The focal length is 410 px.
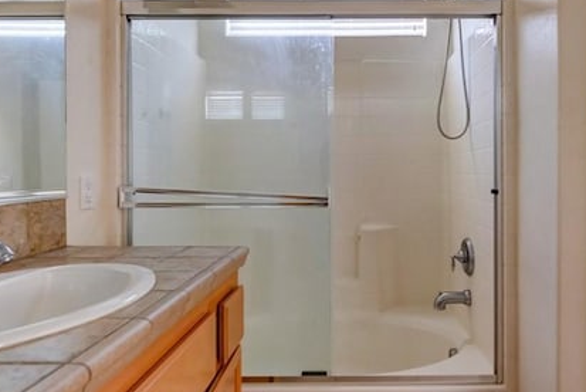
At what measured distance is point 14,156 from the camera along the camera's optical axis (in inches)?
47.2

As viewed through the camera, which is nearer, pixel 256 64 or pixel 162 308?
pixel 162 308

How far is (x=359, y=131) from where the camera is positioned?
92.2 inches

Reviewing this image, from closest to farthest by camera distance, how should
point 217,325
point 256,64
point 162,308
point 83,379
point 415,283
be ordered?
point 83,379, point 162,308, point 217,325, point 256,64, point 415,283

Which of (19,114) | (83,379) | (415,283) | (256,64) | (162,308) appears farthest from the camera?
(415,283)

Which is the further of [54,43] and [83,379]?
[54,43]

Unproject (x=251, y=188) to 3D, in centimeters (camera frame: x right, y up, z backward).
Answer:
(-17, 4, -188)

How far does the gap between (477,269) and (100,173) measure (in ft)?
4.85

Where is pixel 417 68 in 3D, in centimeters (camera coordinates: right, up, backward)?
(74, 75, -225)

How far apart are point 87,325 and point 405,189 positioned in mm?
1943

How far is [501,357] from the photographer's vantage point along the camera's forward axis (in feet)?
4.39

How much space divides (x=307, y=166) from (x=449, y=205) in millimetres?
872

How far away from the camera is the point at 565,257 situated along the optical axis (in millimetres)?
1002

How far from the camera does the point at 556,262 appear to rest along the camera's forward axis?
1017 mm

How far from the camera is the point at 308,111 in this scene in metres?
1.85

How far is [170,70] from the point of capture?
1.83 meters

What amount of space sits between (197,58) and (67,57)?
66 centimetres

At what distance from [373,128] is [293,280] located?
1.00 meters

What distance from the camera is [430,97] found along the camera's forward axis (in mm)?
2242

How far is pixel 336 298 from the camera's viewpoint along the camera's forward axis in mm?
2285

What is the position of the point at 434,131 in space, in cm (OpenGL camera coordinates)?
(83, 38, -224)

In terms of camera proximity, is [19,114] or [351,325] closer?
[19,114]

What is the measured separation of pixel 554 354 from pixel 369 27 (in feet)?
6.21
